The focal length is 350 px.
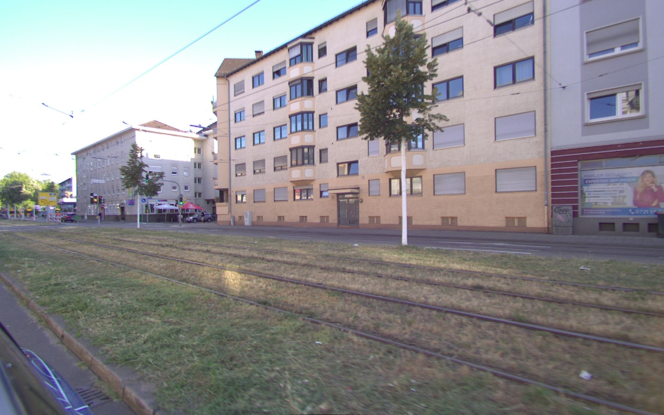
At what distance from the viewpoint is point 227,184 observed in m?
37.3

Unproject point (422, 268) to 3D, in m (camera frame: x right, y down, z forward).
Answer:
(2.42, 1.53, 8.74)

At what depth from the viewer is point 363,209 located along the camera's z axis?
2489cm

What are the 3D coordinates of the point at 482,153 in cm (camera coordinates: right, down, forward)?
(869, -290, 1931)

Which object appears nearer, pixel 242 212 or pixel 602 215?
pixel 602 215

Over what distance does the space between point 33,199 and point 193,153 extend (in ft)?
86.8

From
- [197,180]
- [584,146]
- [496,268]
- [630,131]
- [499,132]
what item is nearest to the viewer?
[496,268]

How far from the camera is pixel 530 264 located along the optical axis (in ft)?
28.9

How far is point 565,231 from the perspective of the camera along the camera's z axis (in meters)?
16.4

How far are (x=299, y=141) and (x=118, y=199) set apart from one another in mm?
46943

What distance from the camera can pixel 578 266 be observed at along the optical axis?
8.42 metres

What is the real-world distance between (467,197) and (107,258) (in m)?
17.7

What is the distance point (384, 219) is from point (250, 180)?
1622 centimetres

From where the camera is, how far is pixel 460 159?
66.1ft

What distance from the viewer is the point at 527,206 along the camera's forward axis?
1778 centimetres

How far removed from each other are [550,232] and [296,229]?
735 inches

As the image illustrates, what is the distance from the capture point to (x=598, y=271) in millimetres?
7713

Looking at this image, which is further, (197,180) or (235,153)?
(197,180)

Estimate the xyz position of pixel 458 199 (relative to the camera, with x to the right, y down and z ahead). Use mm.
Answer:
(7699, -399, 20222)

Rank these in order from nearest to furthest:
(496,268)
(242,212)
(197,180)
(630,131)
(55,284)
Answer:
(55,284) < (496,268) < (630,131) < (242,212) < (197,180)

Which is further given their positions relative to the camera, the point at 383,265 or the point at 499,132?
the point at 499,132

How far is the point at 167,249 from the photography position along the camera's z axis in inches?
587

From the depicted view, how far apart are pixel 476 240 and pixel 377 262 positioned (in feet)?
32.3
